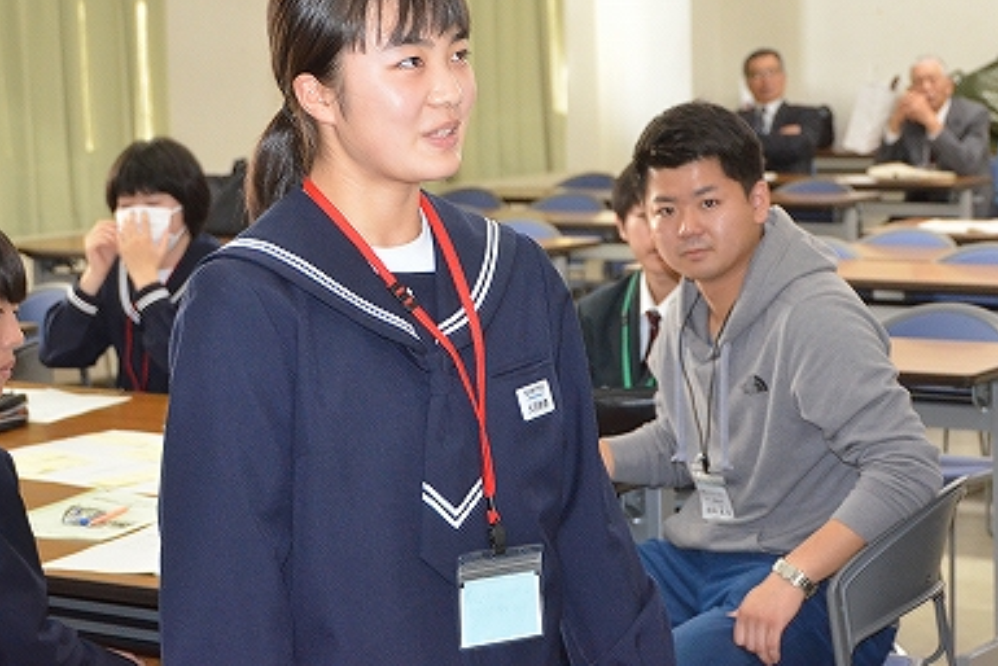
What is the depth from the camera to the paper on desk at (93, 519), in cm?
268.2
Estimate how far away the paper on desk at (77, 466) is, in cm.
307.2
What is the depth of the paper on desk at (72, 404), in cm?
362.7
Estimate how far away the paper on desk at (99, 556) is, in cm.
245.3
